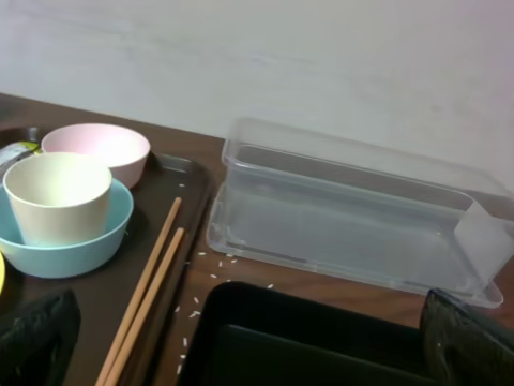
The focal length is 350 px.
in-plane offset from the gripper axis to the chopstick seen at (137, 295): 9.1 cm left, 12.9 cm down
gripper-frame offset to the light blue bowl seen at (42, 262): 16.3 cm left, 9.4 cm down, 15.4 cm forward
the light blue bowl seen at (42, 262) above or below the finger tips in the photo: above
